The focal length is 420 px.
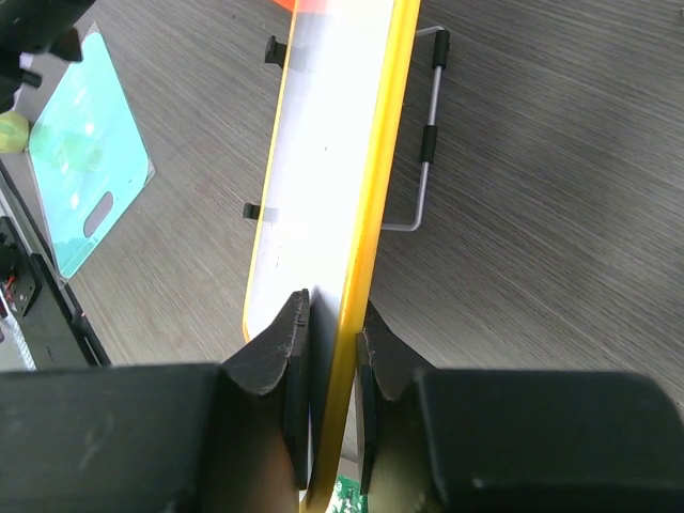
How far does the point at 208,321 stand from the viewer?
0.432m

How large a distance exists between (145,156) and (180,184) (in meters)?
0.083

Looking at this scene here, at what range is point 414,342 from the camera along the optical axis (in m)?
0.311

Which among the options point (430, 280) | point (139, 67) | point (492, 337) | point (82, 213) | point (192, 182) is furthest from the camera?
point (82, 213)

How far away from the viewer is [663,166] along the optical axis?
0.237 metres

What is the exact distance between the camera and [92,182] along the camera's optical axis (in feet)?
1.912

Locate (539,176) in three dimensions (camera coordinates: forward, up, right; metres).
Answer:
(0.272, 0.052, 0.128)

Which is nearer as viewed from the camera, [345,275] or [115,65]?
[345,275]

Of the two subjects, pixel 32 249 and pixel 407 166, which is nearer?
pixel 407 166

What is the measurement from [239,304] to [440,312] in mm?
204

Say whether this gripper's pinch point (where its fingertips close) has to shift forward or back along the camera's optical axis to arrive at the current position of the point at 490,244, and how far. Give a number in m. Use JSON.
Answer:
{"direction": "forward", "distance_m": 0.136}

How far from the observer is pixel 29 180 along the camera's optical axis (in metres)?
0.697

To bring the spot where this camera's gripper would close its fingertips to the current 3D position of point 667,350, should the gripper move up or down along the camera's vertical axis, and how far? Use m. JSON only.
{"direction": "down", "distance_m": 0.034}

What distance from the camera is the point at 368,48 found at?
0.126 meters

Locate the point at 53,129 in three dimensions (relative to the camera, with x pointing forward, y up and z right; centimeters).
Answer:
(66.1, 20.2, -46.3)

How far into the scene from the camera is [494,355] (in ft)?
0.916

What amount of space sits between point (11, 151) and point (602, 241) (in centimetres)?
88.8

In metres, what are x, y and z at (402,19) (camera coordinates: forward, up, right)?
(0.109, 0.062, 0.015)

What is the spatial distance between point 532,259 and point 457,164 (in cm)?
8.5

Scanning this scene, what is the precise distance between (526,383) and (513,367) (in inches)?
10.47

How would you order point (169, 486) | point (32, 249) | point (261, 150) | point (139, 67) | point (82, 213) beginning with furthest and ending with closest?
point (32, 249)
point (82, 213)
point (139, 67)
point (261, 150)
point (169, 486)

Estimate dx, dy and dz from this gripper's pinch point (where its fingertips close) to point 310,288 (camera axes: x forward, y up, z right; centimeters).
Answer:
(0.2, 0.6, -0.9)

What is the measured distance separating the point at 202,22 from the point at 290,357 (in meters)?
0.506

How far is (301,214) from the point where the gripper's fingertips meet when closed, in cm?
6.0

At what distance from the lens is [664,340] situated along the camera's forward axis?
0.231 meters

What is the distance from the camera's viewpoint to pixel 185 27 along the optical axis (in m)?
0.494

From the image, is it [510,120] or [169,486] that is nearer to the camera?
[169,486]
